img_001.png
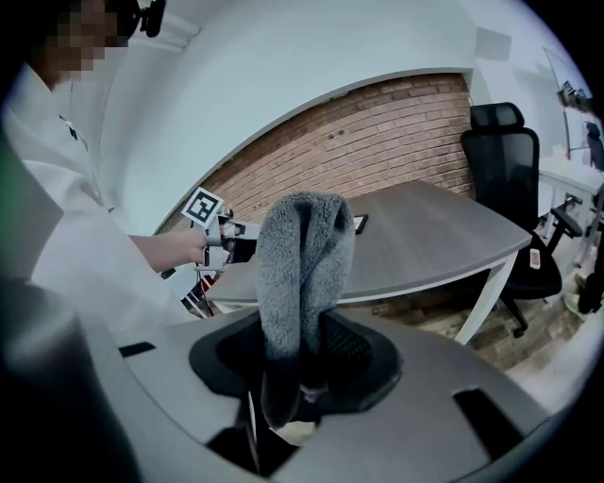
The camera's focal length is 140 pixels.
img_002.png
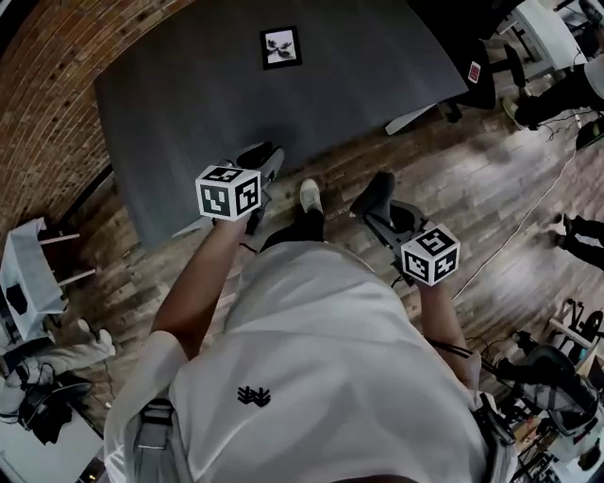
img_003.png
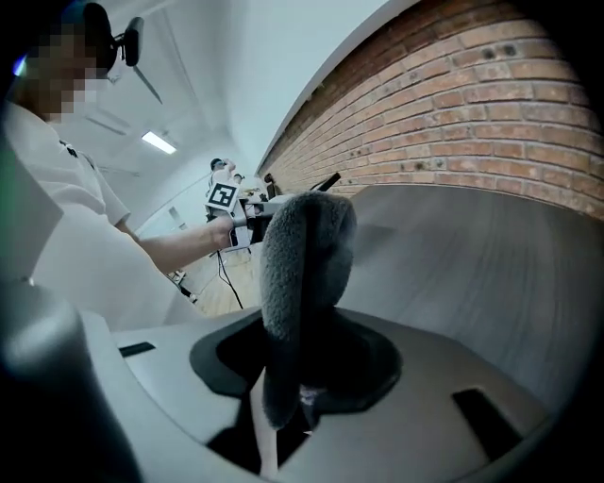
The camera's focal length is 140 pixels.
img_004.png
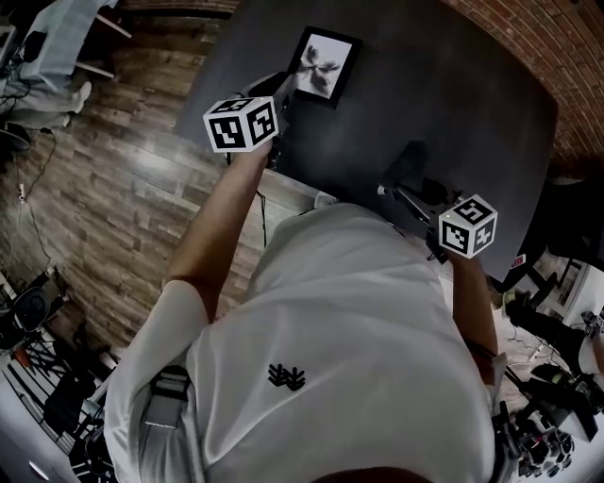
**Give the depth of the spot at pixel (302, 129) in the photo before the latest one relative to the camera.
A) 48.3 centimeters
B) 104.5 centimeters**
B

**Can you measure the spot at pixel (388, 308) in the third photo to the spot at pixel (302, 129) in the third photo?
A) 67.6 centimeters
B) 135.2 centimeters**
B

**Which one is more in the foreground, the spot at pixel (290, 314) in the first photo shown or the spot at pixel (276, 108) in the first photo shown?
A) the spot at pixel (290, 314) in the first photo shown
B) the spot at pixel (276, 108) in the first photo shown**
A

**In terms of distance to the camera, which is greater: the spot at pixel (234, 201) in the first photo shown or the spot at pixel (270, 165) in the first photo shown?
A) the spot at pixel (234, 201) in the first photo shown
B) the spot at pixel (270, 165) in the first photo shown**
A

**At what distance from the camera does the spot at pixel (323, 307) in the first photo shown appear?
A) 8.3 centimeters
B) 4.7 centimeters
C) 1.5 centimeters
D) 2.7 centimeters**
A

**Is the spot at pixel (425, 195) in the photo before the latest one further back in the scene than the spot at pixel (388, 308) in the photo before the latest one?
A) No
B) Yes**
B

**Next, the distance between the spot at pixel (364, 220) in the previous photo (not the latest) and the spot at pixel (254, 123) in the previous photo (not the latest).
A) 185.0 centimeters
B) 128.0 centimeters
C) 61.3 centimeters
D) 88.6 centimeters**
A

